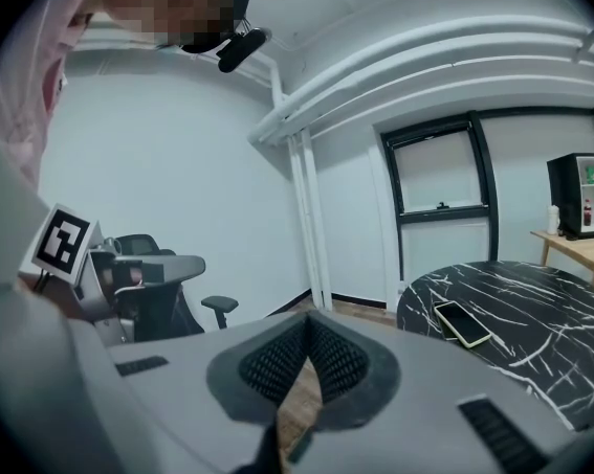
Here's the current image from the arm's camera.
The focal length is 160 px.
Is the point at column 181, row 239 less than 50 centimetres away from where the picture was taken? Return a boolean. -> False
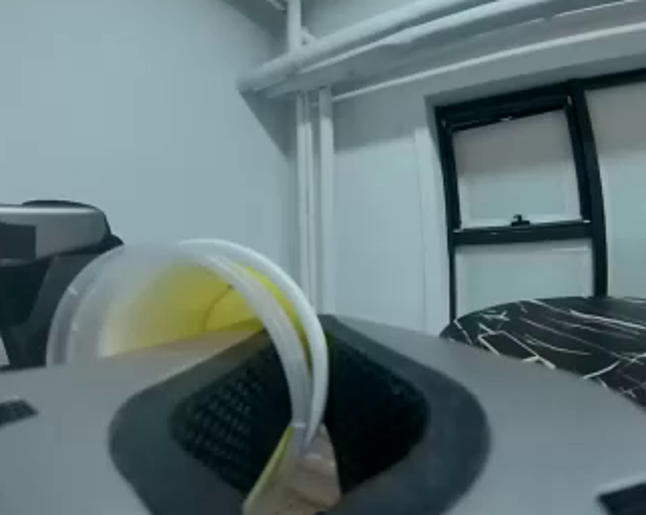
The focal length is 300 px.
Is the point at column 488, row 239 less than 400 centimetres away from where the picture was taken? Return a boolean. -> True
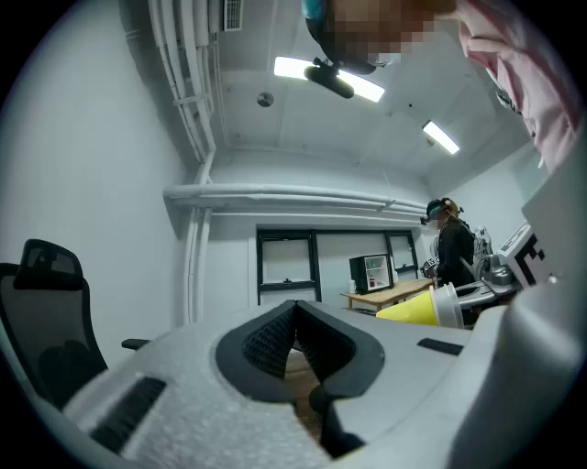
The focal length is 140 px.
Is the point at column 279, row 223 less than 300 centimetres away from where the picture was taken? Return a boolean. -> True
